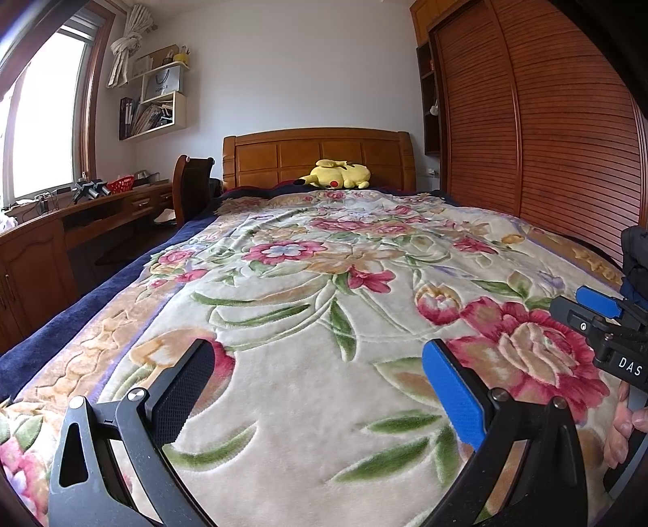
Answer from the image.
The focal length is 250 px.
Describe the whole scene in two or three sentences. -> This is a bedroom seen from a wide-angle camera, with black gripper jaws in the foreground. A bed with a flower-patterned blanket fills most of the view, and a yellow plush toy sits near the wooden headboard. A window and a wooden desk are on the left, and a large reddish-brown wardrobe is on the right.
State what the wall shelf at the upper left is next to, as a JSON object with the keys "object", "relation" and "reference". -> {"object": "wall shelf", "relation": "next to", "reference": "window"}
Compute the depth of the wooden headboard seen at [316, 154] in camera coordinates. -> 1.64 metres
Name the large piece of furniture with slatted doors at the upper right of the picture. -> A wooden wardrobe
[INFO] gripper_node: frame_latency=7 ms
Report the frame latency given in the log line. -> 7 ms
